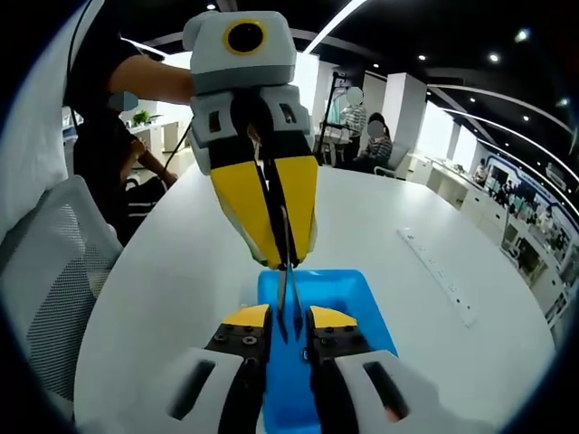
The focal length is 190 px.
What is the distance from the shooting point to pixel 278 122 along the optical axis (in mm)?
101

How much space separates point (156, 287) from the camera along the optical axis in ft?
0.66

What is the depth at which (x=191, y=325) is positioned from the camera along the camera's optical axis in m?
0.17

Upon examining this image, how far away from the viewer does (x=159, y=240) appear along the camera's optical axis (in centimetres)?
27.5

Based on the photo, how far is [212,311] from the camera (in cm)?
19.5

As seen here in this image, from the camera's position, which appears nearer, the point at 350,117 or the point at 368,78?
the point at 350,117

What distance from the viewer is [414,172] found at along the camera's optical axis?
8.916 ft

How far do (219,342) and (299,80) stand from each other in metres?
4.45

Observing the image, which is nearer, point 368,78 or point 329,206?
point 329,206

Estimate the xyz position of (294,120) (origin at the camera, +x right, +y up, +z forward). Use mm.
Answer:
(2, 61, 104)

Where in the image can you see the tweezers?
(281, 300)

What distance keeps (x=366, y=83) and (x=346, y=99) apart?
112.73 inches

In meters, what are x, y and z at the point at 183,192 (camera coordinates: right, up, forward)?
(-0.274, 0.074, 0.430)

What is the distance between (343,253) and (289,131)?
263 mm

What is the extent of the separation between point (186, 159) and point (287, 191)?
3694 mm

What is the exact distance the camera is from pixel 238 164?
82mm

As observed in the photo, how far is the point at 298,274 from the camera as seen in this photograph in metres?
0.20

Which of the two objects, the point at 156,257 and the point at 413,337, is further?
the point at 156,257
